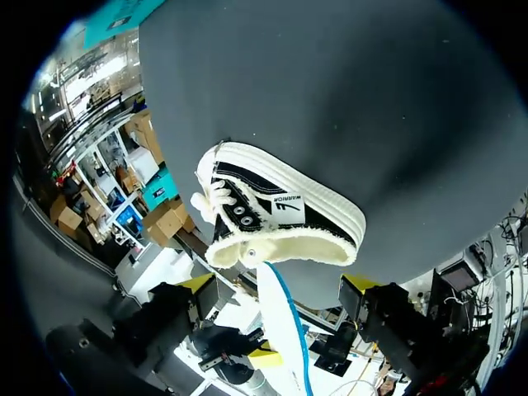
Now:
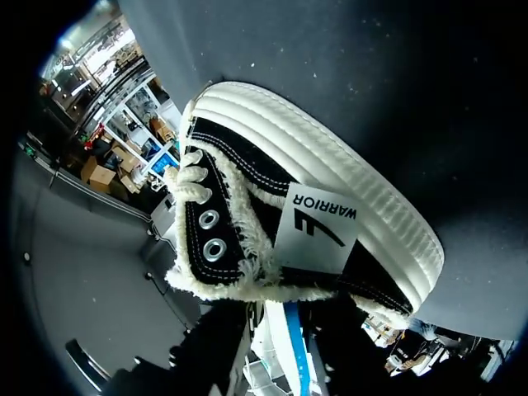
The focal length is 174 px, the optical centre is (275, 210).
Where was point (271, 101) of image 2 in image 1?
[262, 154]
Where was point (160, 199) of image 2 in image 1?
[123, 254]
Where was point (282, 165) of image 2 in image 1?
[272, 182]
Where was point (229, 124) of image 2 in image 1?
[241, 165]
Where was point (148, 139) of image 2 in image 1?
[114, 188]
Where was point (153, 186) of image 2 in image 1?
[116, 239]
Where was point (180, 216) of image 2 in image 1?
[221, 210]
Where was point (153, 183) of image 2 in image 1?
[117, 236]
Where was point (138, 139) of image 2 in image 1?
[105, 186]
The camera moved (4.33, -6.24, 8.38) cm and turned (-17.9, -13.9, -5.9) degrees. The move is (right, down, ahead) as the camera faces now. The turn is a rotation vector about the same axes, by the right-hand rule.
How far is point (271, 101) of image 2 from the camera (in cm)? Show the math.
Match in image 1: (262, 154)
Lens distortion: too large to triangulate
Depth by eye ≈ 8.7 cm
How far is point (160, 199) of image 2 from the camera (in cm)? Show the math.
Match in image 1: (123, 254)
Lens distortion: too large to triangulate
Depth by eye ≈ 296.5 cm
